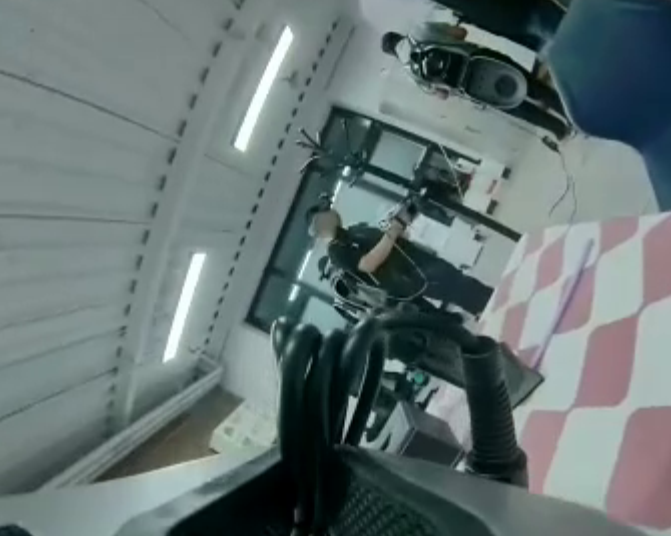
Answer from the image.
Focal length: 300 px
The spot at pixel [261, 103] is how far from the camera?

It's about 250.0 cm away.

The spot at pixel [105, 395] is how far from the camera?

It's about 245.7 cm away.

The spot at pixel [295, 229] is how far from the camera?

It's about 440.3 cm away.

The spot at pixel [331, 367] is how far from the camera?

It's about 9.4 cm away.

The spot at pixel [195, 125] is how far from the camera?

It's about 225.4 cm away.

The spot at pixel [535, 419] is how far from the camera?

It's about 28.5 cm away.

